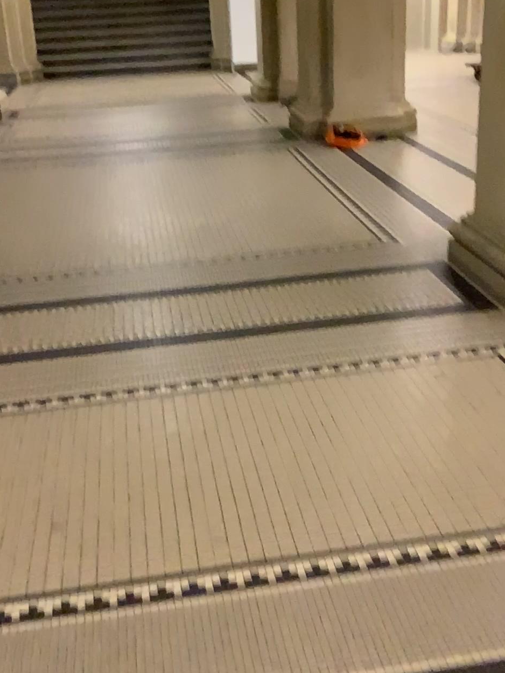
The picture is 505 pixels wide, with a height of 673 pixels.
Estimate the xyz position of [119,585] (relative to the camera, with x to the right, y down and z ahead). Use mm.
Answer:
(-338, 632, 2249)

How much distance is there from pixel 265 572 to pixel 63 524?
0.63m

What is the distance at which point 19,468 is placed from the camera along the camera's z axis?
2806mm

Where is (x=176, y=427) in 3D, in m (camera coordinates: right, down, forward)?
(-0.26, 0.31, 3.00)

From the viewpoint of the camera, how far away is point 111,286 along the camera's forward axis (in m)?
4.41

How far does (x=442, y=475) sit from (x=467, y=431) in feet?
0.95

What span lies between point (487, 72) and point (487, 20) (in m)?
0.23

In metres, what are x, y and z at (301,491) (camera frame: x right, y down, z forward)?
(0.15, 0.46, 2.59)

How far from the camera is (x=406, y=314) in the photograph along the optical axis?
3847mm

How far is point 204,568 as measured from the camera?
230 cm

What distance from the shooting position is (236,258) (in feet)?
15.4

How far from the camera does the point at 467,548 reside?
2315 mm

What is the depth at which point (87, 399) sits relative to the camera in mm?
3240

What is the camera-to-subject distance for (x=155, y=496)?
261 centimetres

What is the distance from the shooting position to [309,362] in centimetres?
343

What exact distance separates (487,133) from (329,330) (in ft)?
3.82
